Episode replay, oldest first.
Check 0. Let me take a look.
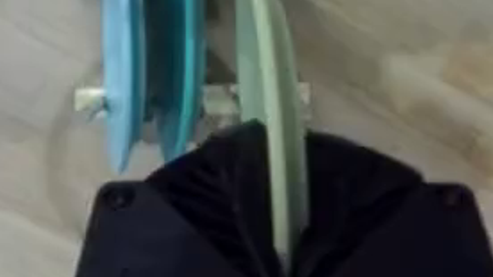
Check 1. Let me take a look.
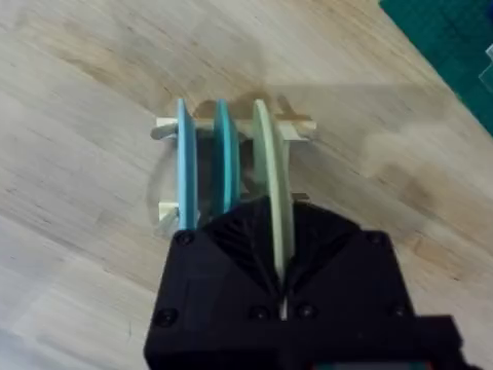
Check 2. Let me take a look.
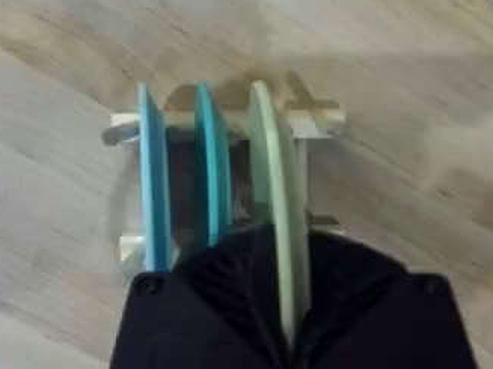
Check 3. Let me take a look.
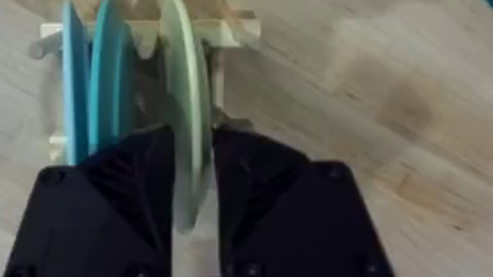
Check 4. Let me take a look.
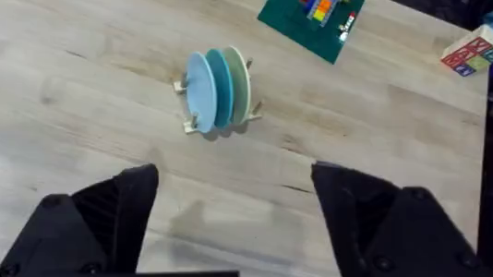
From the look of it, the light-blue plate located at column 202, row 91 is 46 centimetres from the camera.
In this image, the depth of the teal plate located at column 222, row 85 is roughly 45 centimetres.
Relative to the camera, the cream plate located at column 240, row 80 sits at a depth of 45 centimetres.
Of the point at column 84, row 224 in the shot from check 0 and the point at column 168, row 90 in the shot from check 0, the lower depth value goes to the point at column 168, row 90 in the shot from check 0.
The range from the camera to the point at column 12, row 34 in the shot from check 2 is 31 centimetres.
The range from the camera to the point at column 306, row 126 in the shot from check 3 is 31 centimetres.
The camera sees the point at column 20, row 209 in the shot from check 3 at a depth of 30 centimetres.
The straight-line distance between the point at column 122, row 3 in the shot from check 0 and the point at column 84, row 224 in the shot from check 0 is 17 centimetres.
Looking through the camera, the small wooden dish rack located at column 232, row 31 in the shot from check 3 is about 27 centimetres away.
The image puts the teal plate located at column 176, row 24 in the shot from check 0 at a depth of 26 centimetres.
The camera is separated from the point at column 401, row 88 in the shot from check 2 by 31 centimetres.
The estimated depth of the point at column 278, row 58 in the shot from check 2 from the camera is 31 centimetres.
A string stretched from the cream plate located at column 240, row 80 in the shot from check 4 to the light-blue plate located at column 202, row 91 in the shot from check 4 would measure 5 centimetres.
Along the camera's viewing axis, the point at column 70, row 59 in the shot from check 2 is 31 centimetres out.
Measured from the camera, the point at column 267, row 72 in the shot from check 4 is 59 centimetres away.
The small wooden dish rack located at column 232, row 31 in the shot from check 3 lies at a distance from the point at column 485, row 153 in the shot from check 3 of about 19 centimetres.
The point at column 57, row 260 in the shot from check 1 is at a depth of 33 centimetres.
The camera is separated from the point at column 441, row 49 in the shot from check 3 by 31 centimetres.
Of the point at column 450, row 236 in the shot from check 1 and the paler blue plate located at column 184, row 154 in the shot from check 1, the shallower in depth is the paler blue plate located at column 184, row 154 in the shot from check 1.
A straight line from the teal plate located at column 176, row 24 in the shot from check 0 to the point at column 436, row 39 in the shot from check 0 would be 18 centimetres long.
